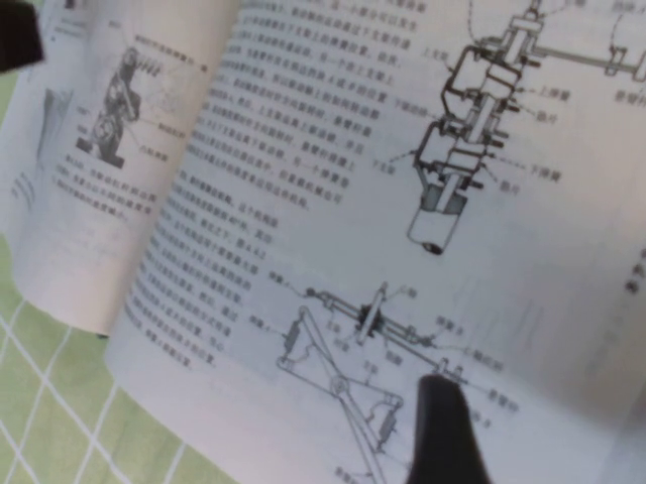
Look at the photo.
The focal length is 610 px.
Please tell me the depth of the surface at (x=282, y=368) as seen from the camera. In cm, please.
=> around 17.2 cm
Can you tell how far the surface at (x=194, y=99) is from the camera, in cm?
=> around 21.5 cm
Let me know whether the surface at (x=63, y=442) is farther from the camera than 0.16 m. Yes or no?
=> yes
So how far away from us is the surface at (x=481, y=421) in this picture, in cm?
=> around 14.2 cm
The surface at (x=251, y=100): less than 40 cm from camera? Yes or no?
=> yes
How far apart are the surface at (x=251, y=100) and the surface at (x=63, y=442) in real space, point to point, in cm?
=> around 17.9 cm
